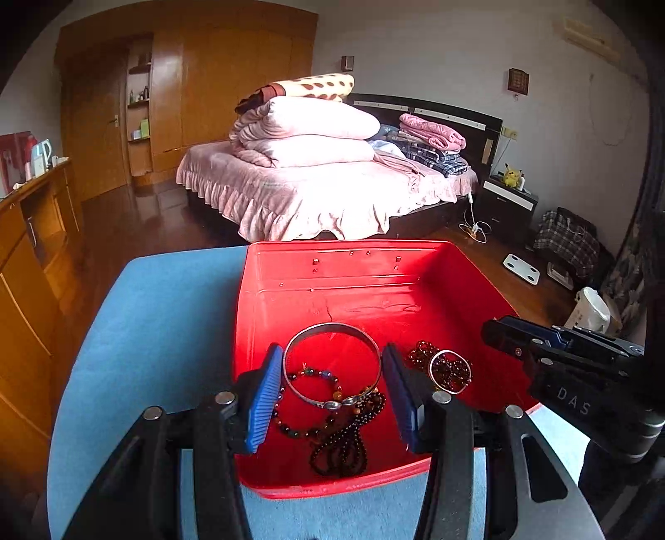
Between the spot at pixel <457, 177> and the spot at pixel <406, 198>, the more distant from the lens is the spot at pixel <457, 177>.
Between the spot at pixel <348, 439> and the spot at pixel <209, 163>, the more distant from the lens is the spot at pixel <209, 163>.
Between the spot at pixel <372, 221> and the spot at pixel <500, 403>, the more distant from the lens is the spot at pixel <372, 221>.
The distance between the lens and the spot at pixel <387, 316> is 28.4 cm.
